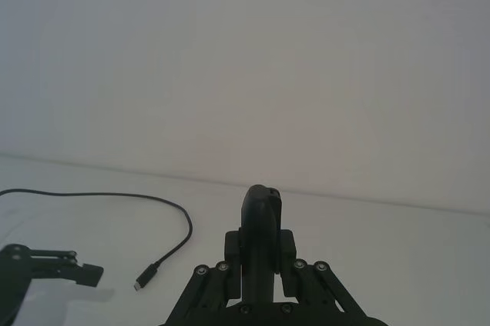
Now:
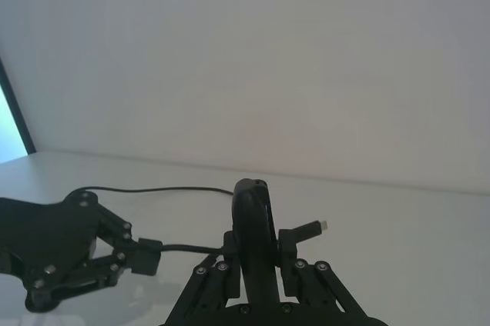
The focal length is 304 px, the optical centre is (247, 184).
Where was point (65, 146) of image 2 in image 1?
out of view
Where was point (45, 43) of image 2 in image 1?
out of view
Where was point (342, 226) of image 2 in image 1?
hidden
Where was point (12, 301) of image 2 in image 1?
out of view
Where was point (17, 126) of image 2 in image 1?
out of view
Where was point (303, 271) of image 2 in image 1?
on the gripper
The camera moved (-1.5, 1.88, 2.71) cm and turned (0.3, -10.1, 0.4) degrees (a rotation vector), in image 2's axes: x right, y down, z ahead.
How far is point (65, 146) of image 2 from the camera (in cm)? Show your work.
Same point in image 1: out of view, so can't triangulate
Depth: about 71.9 cm
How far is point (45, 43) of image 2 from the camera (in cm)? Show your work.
Same point in image 1: out of view, so can't triangulate
Depth: about 58.1 cm
